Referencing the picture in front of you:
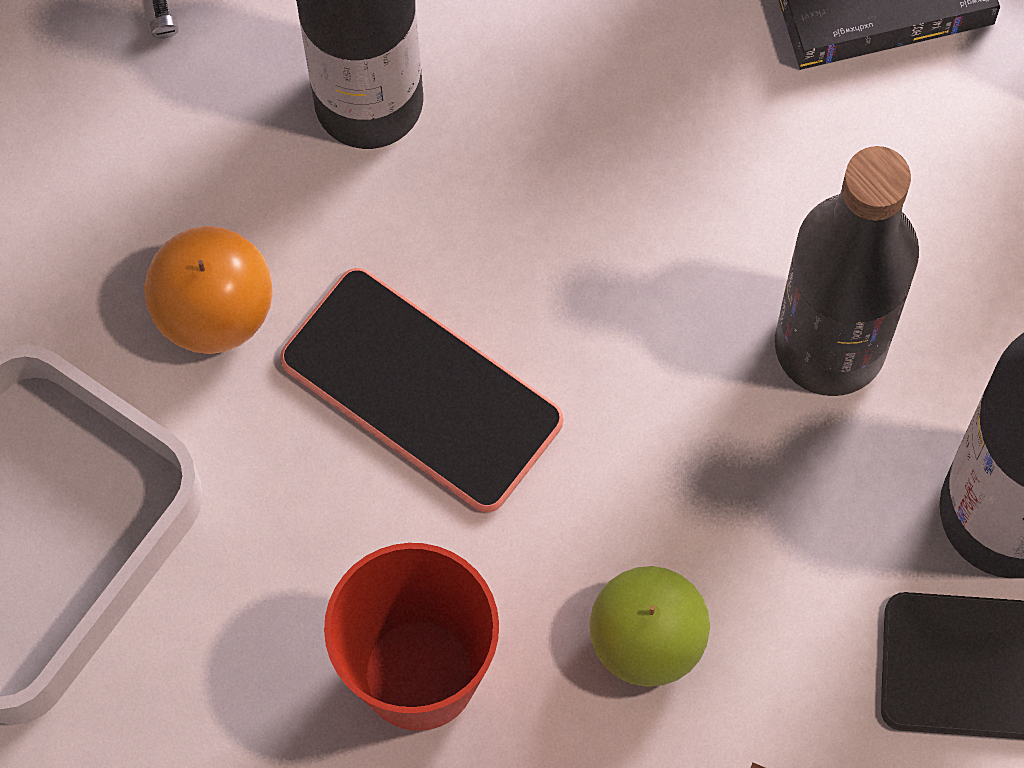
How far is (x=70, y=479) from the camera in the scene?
1.575 metres

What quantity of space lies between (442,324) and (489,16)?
184mm

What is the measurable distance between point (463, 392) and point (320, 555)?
11.4 centimetres

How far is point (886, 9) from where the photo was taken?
64.36 inches

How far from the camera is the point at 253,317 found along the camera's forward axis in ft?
5.126

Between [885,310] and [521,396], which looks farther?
[521,396]

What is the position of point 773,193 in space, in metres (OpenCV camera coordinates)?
(0.141, -0.103, 1.627)

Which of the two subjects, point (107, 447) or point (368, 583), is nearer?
point (368, 583)

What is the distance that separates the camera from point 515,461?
5.155 feet

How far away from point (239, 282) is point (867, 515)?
348 millimetres

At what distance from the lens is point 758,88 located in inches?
64.81

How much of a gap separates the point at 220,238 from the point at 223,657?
21.6 centimetres

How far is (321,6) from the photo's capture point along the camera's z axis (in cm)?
149.4

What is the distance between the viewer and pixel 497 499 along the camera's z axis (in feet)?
5.134

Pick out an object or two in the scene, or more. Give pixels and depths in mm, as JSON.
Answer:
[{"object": "phone", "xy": [422, 389], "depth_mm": 1584}, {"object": "bottle", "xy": [849, 278], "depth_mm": 1444}]

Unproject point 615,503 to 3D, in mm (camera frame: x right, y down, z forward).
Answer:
(54, 62, 1572)

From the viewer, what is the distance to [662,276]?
1.612 meters

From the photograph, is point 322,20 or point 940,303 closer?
point 322,20
